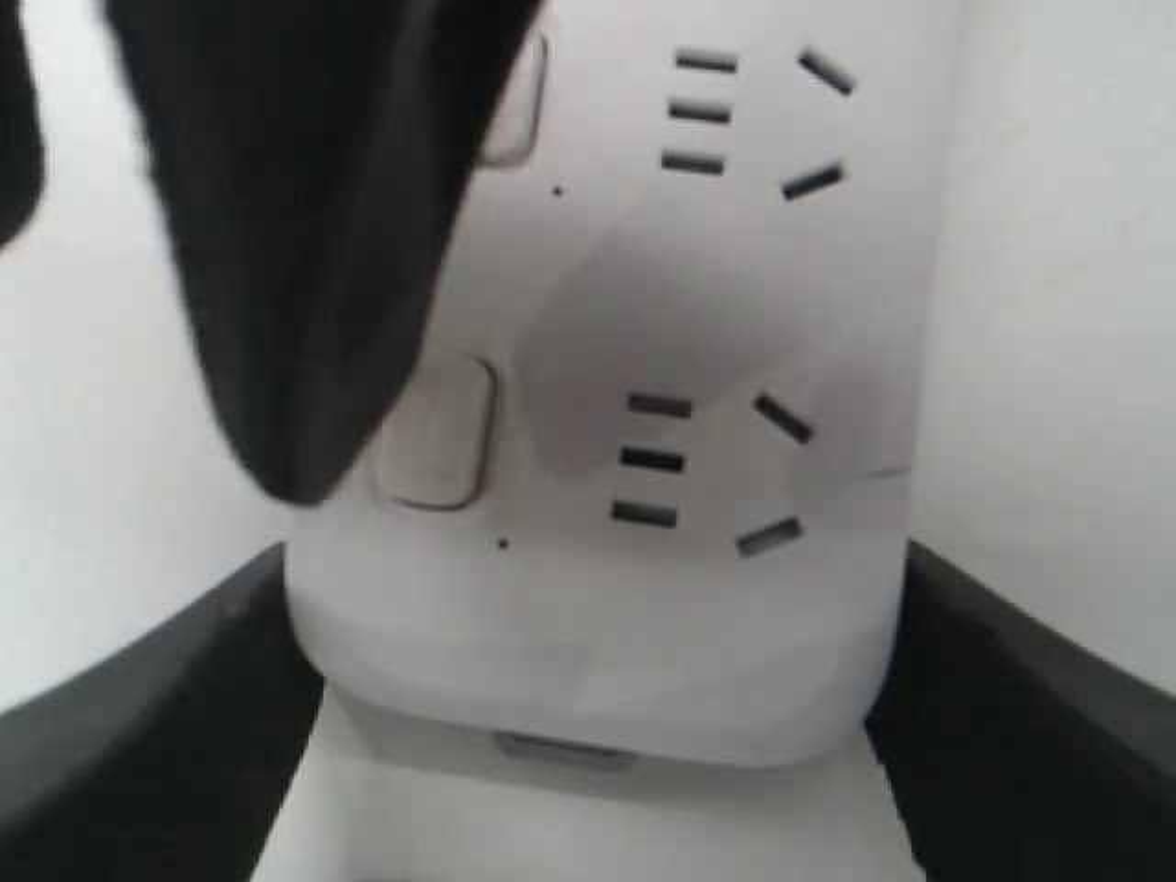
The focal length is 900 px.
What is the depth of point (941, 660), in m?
0.10
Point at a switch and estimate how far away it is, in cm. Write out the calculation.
Pixel: (434, 440)
Edges: (422, 508), (446, 359)
Span in pixels = √((446 - 422)² + (508 - 359)²) = 151 px
True span ≈ 1.7 cm
Distance from the camera = focal length × true span / span in pixels = 900 × 1.7 / 151 = 10.1 cm
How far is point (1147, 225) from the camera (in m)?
0.13
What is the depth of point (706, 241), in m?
0.10
